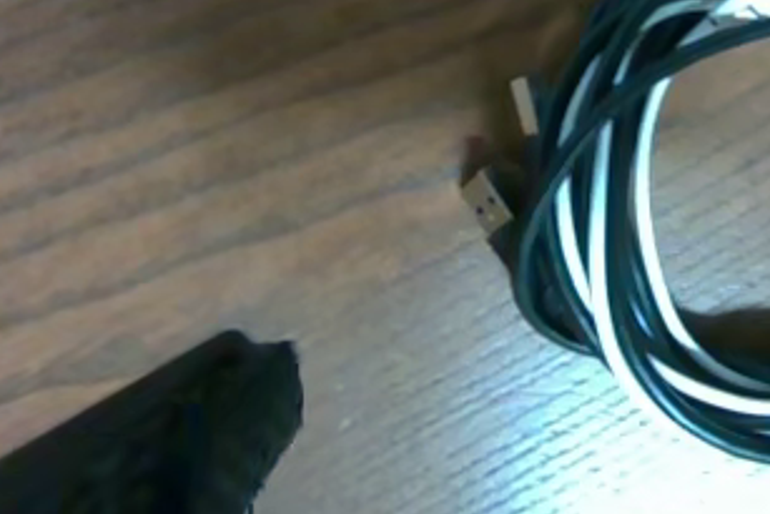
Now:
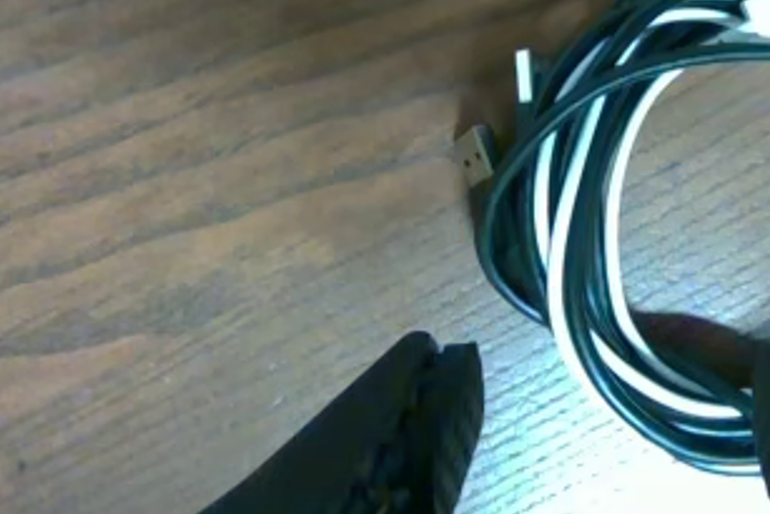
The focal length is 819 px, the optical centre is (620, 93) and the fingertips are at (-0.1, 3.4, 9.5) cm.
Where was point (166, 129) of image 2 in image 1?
[219, 139]
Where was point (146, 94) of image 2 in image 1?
[198, 102]
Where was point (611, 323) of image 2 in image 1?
[667, 343]
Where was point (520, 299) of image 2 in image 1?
[563, 336]
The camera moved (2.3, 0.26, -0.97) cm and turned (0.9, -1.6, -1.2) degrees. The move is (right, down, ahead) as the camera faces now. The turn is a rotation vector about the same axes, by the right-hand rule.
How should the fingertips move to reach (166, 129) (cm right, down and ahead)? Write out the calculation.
Match in image 1: (219, 139)
Lens distortion: small
With the camera's turn undone = (219, 139) rotated by (-0.9, 1.6, 1.2) degrees = (246, 143)
Disparity in x = 246 − 166 = 80 px
Pixels from centre = 246 − 620 = -374 px
Depth = (focal length × move right − pixels from centre × move ahead) ÷ disparity = (819 × 2.3 − (-374) × (-0.97)) ÷ 80 = (1883.7 − 362.78) ÷ 80 = 1520.92 ÷ 80 = 19.0 cm
Right of the camera = (x − centre x) × depth ÷ focal length = (166 − 620) × 19.0 ÷ 819 = -10.5 cm
Down from the camera = (y − centre y) × depth ÷ focal length = (129 − 93) × 19.0 ÷ 819 = 0.8 cm
Offset = (right, down, depth) − fingertips = (-10.5, 0.8, 19.0) − (-0.1, 3.4, 9.5) = (-10.4, -2.6, 9.5) cm
Between the fingers? no
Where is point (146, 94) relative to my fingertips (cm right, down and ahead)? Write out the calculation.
Match in image 1: (198, 102)
Lens distortion: small
With the camera's turn undone = (198, 102) rotated by (-0.9, 1.6, 1.2) degrees = (226, 106)
Disparity in x = 226 − 146 = 80 px
Pixels from centre = 226 − 620 = -394 px
Depth = (focal length × move right − pixels from centre × move ahead) ÷ disparity = (819 × 2.3 − (-394) × (-0.97)) ÷ 80 = (1883.7 − 382.18) ÷ 80 = 1501.52 ÷ 80 = 18.8 cm
Right of the camera = (x − centre x) × depth ÷ focal length = (146 − 620) × 18.8 ÷ 819 = -10.9 cm
Down from the camera = (y − centre y) × depth ÷ focal length = (94 − 93) × 18.8 ÷ 819 = 0.0 cm
Offset = (right, down, depth) − fingertips = (-10.9, 0.0, 18.8) − (-0.1, 3.4, 9.5) = (-10.8, -3.4, 9.3) cm
Between the fingers? no
